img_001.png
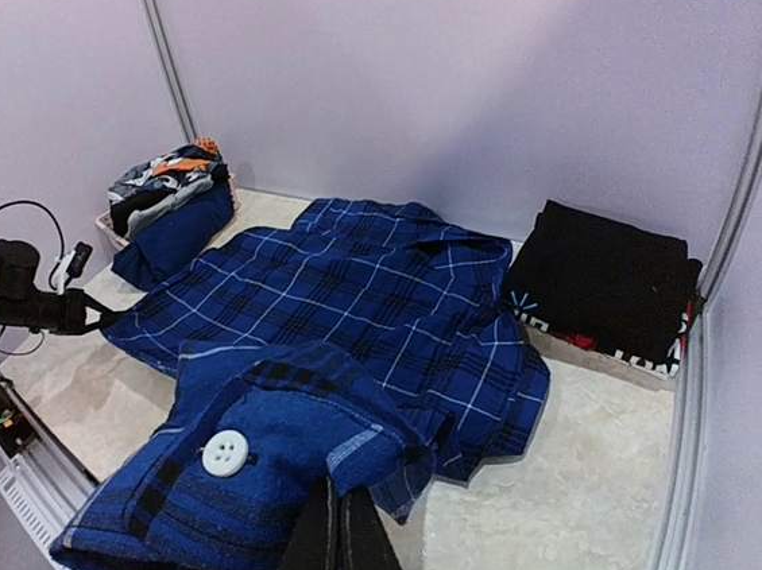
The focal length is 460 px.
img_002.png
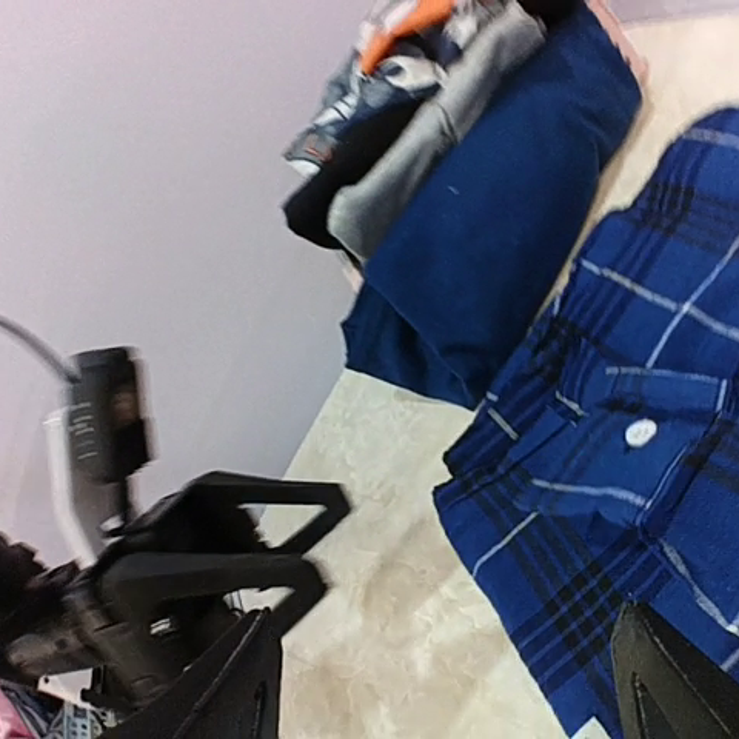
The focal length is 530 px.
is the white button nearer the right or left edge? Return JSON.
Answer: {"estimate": "right"}
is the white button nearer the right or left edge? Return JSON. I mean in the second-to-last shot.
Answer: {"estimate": "left"}
